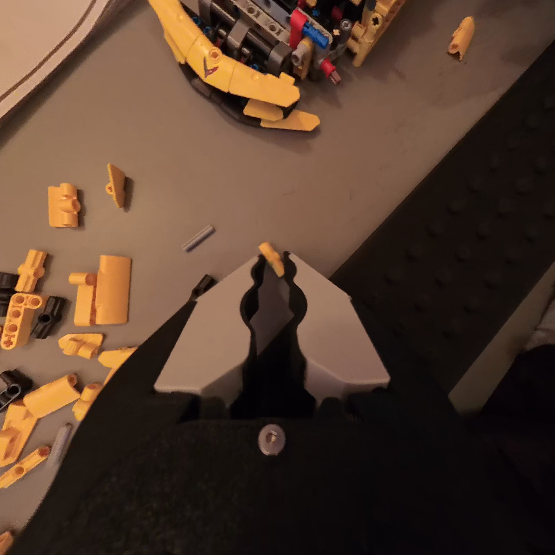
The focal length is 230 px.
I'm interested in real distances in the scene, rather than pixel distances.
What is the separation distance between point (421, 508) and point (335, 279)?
11.9 centimetres

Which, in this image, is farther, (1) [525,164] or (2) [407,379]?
(1) [525,164]

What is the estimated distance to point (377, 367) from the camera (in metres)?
0.069

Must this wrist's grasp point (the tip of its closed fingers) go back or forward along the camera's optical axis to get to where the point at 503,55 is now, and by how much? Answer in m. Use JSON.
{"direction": "forward", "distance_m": 0.032}

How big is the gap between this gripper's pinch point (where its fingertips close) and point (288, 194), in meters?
0.044

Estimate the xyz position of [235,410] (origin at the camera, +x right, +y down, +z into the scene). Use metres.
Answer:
(-0.025, 0.079, 0.139)

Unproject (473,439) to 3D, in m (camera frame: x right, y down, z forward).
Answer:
(0.123, 0.101, 0.146)

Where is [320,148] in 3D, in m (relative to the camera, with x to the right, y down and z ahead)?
(0.030, -0.091, 0.164)

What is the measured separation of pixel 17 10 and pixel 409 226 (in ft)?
0.886

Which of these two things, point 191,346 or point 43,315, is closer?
point 191,346

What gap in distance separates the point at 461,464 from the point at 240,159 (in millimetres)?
173

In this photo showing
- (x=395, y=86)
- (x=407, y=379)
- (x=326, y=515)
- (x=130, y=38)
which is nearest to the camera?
(x=326, y=515)

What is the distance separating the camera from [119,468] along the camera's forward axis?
1.79 inches

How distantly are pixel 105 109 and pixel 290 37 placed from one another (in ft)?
0.398

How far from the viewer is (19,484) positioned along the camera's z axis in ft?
0.437

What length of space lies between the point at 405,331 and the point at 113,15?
270mm

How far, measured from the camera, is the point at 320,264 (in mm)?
162

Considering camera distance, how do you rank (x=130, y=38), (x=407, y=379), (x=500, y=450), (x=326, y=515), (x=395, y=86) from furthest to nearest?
(x=395, y=86)
(x=130, y=38)
(x=500, y=450)
(x=407, y=379)
(x=326, y=515)

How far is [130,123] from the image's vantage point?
5.82 inches

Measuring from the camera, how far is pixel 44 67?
137 millimetres

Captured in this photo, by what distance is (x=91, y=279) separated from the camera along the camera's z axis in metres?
0.133

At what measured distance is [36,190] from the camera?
0.140 metres

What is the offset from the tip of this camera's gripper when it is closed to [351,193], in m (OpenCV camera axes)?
(0.053, -0.046, 0.014)

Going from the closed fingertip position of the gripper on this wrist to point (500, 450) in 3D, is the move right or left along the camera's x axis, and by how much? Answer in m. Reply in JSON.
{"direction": "right", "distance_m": 0.121}

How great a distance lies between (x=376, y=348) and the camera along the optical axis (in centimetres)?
7.5

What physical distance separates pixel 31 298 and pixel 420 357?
0.229 metres

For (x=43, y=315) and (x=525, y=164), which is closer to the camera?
(x=43, y=315)
